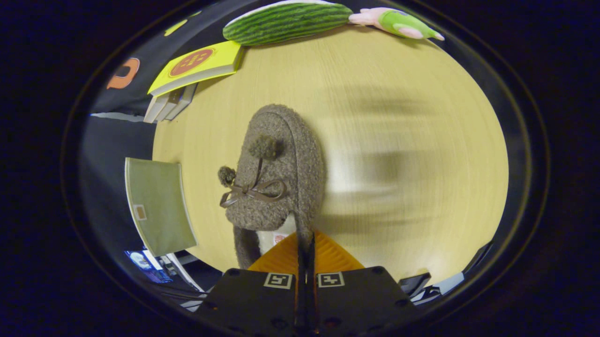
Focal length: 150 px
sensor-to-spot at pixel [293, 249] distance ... 4.0 inches
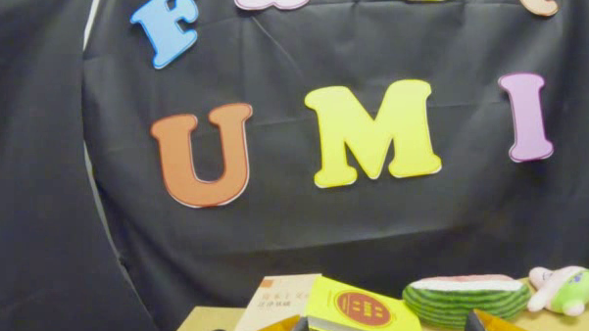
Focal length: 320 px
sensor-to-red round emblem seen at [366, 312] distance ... 23.1 inches
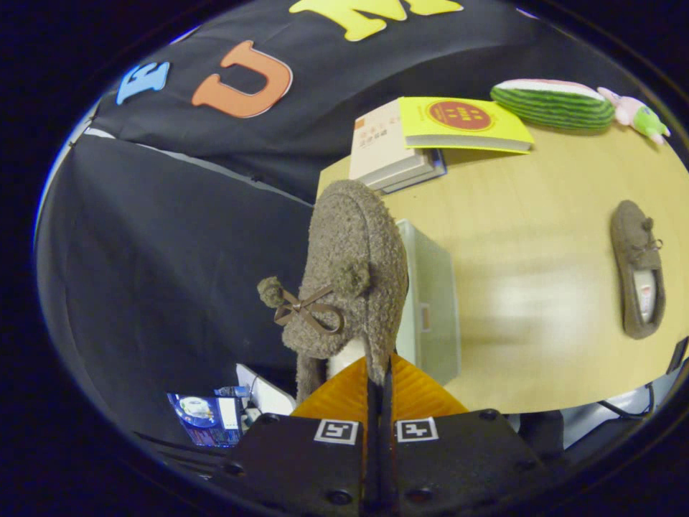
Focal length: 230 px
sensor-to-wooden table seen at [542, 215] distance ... 11.4 inches
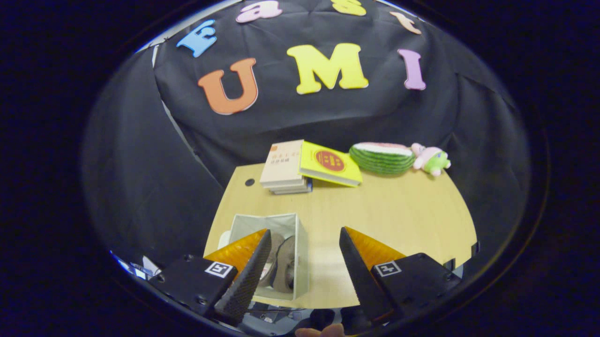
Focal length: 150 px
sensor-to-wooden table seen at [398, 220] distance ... 17.1 inches
